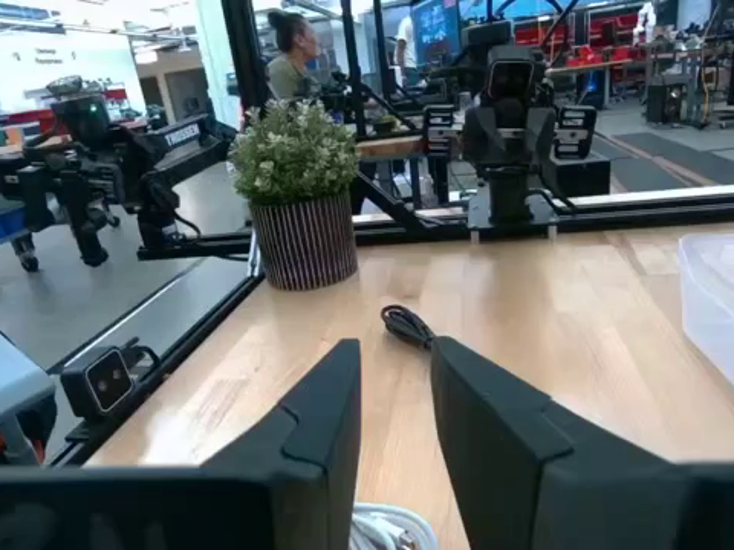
> For this image, determine the depth of point <650, 312>. (Unit: inches)
17.8 inches.
> In this image, is point <40, 315> over 200 inches away from the camera? Reply YES or NO.
NO.
> Range to point <708, 52> (inches)?
182.5 inches.
> Tell me how far into the scene point <156, 452> sits, measured from the camera. (Unit: inches)
14.3 inches.
> camera to point <210, 67> longer than camera to point <575, 277>? Reply YES or NO.
YES.
> Give me the range from the camera to point <329, 391>. (Unit: inches)
3.0 inches.
